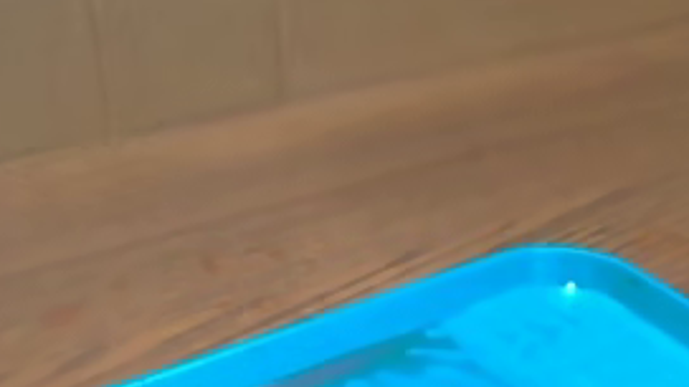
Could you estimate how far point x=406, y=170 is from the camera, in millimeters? 573 millimeters
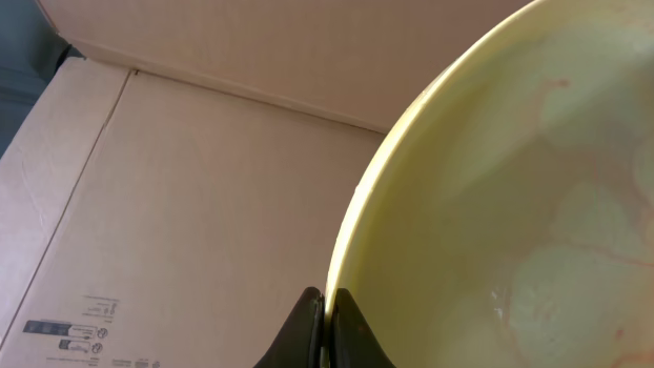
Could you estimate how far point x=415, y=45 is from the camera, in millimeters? 581 millimeters
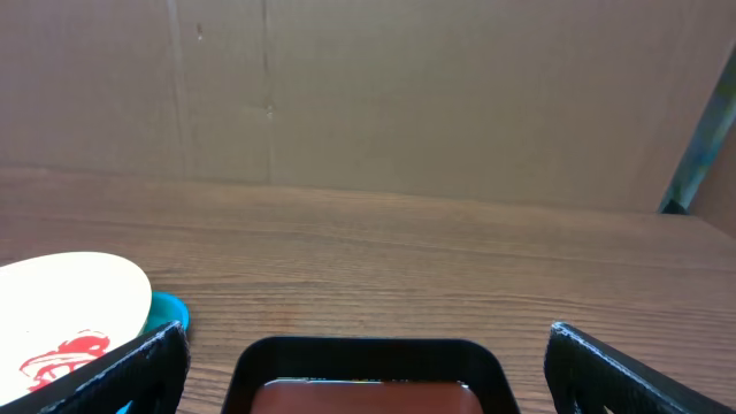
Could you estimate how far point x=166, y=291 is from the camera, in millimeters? 379 millimeters
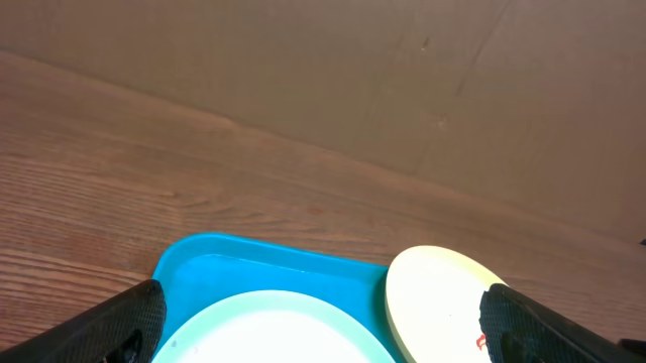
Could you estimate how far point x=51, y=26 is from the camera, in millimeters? 503 millimeters
